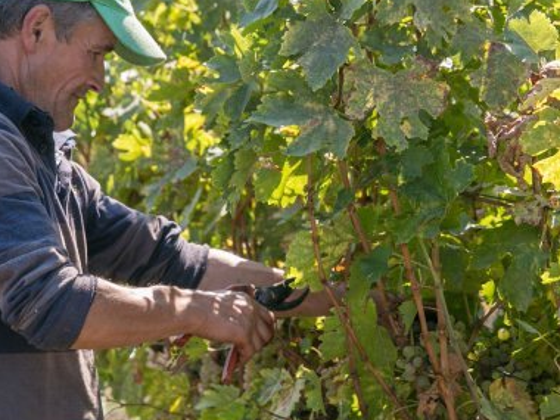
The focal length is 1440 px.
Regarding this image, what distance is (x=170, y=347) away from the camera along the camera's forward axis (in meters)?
3.35

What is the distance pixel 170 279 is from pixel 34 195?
0.66 meters

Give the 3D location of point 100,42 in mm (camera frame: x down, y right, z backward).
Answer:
(-317, -338, -2709)

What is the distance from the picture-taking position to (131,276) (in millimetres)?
3058

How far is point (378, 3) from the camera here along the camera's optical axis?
233 cm

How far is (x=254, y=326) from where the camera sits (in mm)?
2678

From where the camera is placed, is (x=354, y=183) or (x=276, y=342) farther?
(x=276, y=342)

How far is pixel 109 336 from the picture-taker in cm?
246

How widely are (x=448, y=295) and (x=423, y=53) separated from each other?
22.6 inches

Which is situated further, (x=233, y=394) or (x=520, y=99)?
(x=233, y=394)

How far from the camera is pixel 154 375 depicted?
3.55m

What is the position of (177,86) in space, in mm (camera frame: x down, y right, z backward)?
(-283, -234, -3284)

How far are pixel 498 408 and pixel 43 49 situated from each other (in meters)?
1.05

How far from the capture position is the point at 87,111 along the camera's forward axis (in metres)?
3.70

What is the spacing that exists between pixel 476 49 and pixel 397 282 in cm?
59

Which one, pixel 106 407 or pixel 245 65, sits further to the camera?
pixel 106 407

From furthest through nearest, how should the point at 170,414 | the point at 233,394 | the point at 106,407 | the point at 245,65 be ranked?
the point at 106,407
the point at 170,414
the point at 233,394
the point at 245,65

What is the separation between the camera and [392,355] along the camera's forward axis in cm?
265

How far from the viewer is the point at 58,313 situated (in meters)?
2.38

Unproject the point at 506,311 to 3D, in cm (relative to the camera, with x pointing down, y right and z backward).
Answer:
(19, 42, -270)

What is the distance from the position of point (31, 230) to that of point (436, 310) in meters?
0.75

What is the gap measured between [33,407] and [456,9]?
105cm

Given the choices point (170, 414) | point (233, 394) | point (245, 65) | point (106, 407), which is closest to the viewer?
point (245, 65)
